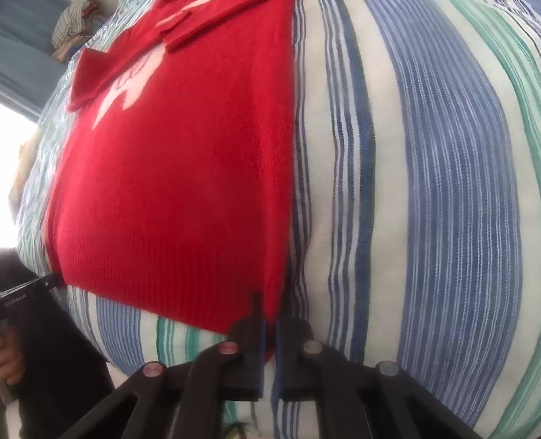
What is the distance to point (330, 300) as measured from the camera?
0.269ft

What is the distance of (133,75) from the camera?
0.192 metres

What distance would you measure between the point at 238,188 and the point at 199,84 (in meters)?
0.083

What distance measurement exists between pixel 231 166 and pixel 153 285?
7.2 cm

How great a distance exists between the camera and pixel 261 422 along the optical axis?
87 mm

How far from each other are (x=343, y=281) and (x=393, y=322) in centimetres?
2.4

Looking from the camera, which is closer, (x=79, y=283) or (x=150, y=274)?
(x=150, y=274)

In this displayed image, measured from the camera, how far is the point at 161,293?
112 millimetres

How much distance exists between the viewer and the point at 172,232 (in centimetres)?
11.4

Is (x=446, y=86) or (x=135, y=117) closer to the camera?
(x=446, y=86)

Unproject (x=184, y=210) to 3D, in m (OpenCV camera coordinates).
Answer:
(-0.041, -0.005, 0.114)

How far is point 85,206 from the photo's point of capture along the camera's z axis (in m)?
0.154

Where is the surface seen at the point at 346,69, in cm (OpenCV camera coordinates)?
(3.6, -7.3, 9.7)

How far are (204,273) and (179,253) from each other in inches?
0.67

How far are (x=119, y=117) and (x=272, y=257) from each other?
0.606 feet

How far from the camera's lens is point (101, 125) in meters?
0.189

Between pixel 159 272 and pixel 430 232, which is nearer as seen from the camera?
pixel 430 232

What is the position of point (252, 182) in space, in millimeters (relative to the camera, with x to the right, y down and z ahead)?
(-7, -16, 102)

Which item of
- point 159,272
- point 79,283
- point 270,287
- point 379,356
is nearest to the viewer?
point 379,356

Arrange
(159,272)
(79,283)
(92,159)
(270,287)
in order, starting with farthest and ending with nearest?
(92,159), (79,283), (159,272), (270,287)

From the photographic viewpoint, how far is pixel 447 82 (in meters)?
0.075

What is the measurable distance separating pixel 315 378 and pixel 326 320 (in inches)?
0.96

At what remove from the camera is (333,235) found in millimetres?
86
